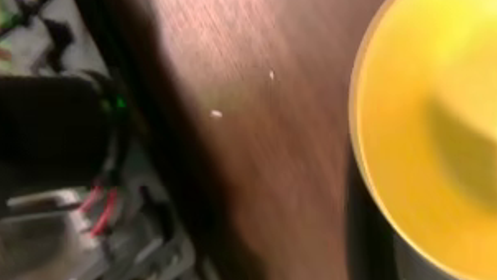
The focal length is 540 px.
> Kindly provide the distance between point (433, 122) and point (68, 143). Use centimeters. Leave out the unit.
18
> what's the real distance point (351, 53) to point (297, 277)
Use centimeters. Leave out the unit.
12
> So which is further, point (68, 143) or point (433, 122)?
point (68, 143)
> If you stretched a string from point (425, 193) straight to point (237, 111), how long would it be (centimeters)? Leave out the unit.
12
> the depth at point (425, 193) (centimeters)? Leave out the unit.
21
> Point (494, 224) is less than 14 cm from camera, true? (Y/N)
N
